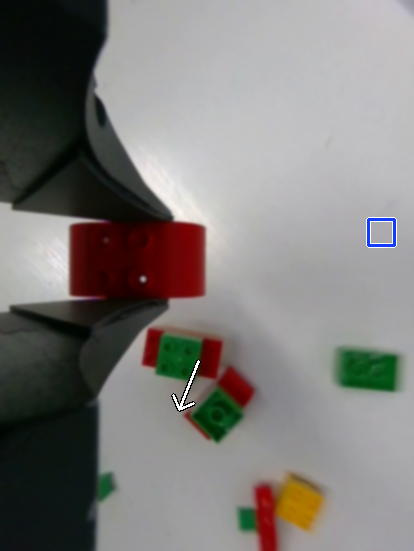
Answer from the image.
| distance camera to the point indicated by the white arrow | 13 in |
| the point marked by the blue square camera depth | 12 in |
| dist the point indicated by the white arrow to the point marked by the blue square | 10 in |
